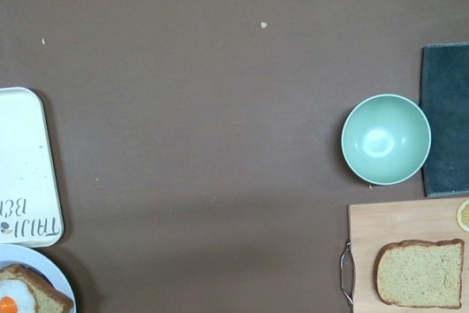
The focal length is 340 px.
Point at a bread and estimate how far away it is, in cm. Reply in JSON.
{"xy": [417, 271], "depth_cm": 55.1}
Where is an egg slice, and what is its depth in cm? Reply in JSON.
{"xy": [16, 298], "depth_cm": 55.6}
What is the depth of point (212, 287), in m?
0.592
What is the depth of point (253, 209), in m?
0.575
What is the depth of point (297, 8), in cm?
53.4
